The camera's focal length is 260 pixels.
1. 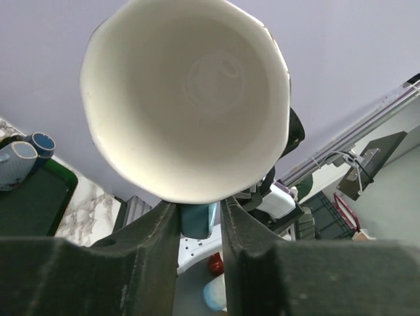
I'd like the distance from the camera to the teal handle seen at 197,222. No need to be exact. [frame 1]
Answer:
13 cm
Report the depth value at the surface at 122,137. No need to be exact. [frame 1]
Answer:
11 cm
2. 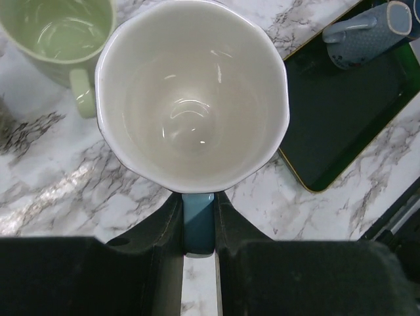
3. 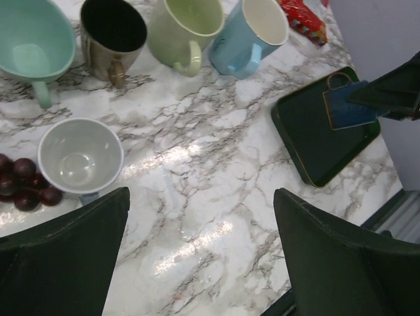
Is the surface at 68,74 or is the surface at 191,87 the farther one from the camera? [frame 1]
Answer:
the surface at 68,74
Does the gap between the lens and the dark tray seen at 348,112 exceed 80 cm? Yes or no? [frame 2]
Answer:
no
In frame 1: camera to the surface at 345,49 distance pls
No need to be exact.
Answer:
65 cm
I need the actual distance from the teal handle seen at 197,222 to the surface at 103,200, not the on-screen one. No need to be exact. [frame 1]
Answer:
66 cm
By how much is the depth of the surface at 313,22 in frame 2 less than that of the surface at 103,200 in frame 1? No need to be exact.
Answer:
33 cm
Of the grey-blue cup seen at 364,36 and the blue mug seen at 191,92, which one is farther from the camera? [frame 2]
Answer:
the grey-blue cup
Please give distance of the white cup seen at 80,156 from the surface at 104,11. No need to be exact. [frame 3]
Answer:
16 cm
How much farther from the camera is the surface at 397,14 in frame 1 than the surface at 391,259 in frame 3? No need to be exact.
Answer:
57 cm
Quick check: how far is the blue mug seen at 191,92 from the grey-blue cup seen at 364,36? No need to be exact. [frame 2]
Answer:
33 cm
